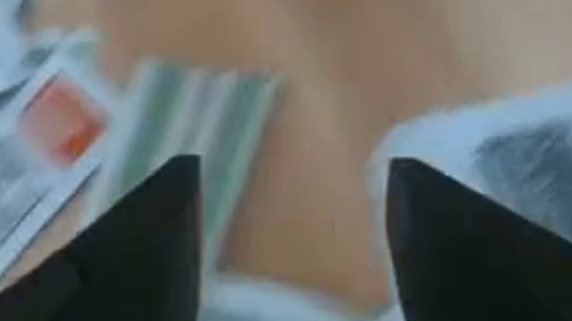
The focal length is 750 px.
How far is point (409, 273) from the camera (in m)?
0.096
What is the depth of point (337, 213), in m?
0.174
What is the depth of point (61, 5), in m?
0.207
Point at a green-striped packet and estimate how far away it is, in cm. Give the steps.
Pixel: (194, 112)
Endpoints: (116, 125), (245, 176)
Size in pixels = √((245 − 116)² + (176 − 125)²) = 139 px
True size ≈ 3.6 cm
Depth = focal length × true size ÷ size in pixels = 750 × 3.6 ÷ 139 = 19.4 cm
